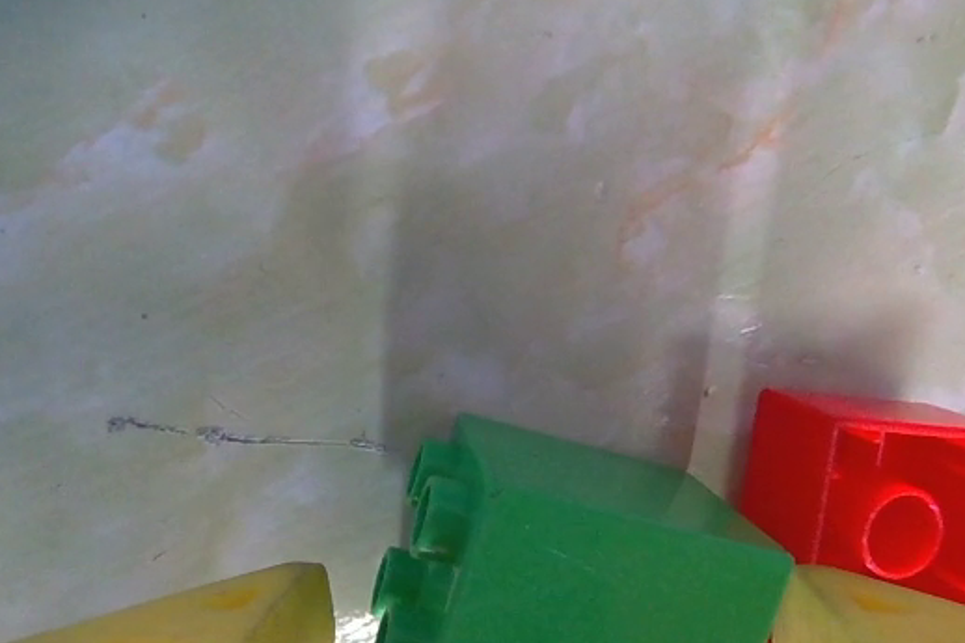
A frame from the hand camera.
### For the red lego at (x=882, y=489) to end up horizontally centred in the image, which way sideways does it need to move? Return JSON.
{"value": "left"}

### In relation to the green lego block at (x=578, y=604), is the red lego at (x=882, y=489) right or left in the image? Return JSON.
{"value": "right"}

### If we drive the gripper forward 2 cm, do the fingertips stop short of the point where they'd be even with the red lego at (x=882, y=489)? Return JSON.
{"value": false}

